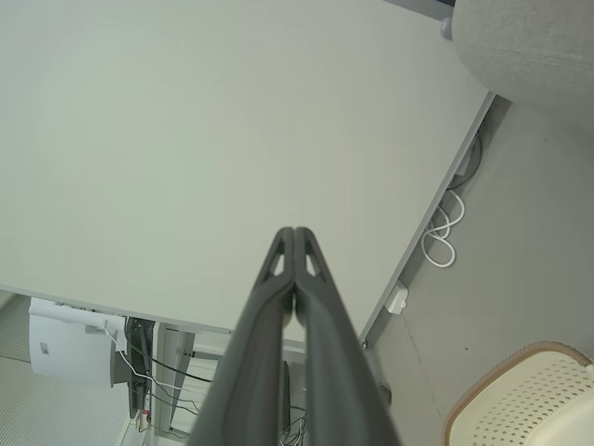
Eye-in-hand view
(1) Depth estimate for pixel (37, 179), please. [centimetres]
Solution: 73.1 cm
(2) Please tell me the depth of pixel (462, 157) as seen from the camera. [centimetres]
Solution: 74.2 cm
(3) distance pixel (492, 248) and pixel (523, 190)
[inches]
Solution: 5.5 in
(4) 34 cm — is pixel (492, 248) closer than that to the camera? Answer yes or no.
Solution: no
